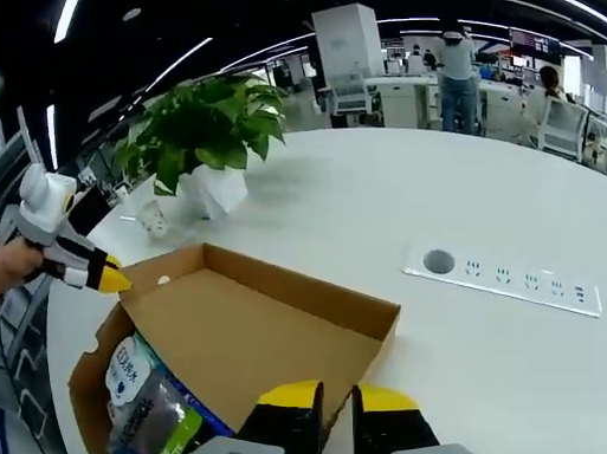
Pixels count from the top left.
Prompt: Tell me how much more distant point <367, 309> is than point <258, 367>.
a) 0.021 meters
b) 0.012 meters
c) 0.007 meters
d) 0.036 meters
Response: d)

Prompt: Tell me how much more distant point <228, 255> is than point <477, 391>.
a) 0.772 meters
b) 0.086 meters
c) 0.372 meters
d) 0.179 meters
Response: d)

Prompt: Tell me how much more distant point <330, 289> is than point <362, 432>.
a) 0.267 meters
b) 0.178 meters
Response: b)

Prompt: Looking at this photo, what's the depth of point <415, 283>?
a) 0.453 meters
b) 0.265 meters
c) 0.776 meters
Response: b)

